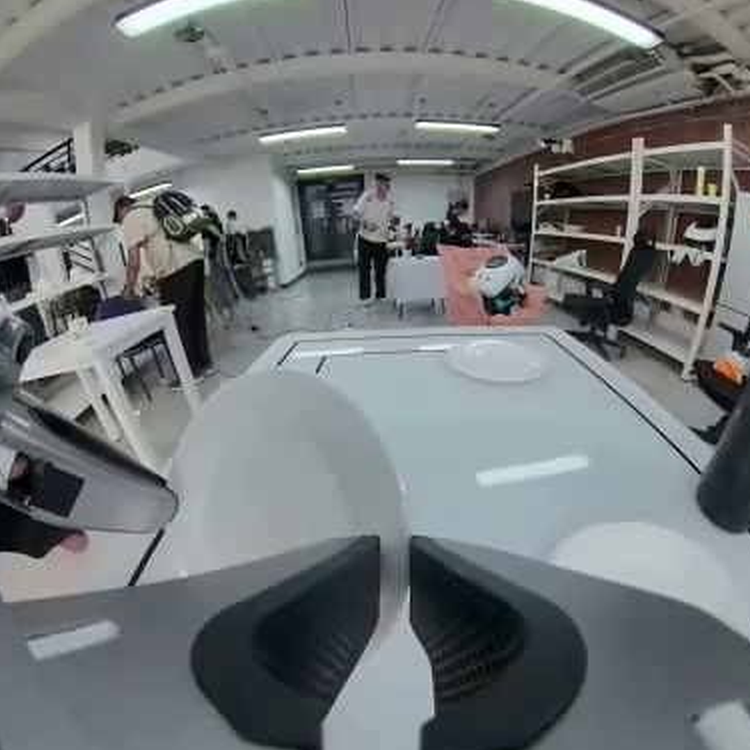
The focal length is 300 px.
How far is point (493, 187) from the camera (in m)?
5.677
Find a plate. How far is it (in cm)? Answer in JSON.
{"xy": [487, 359], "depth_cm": 46.5}
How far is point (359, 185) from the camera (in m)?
5.716
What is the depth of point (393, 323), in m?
3.307
